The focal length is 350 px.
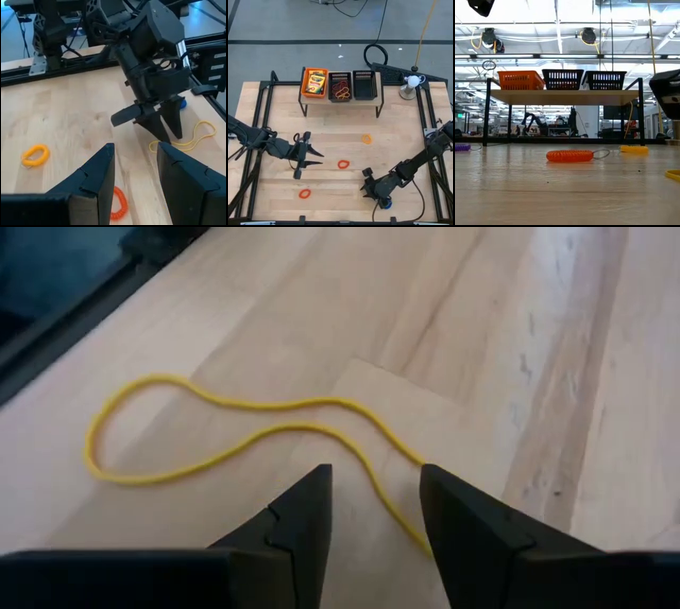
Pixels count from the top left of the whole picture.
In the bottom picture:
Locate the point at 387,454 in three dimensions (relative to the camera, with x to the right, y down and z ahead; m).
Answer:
(0.014, 0.011, 0.108)

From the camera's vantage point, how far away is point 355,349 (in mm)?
122

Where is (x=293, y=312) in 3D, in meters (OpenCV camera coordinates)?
(-0.017, -0.040, 0.127)

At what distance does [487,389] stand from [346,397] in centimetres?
5.0

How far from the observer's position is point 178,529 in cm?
9.8

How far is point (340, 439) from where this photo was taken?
0.359 feet

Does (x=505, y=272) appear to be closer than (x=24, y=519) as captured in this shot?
No

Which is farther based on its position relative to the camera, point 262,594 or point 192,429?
point 192,429

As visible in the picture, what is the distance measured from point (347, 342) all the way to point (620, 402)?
100 millimetres

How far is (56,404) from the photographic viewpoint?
0.357 feet

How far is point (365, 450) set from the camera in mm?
108

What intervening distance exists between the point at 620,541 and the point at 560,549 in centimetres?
6.5

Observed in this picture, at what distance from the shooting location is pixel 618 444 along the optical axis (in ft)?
0.377

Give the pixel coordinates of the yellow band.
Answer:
[246, 441]

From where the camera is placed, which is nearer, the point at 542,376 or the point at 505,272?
the point at 542,376

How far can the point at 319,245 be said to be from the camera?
0.142 meters

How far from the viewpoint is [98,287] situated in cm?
12.5

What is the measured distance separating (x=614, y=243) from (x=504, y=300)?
0.075m
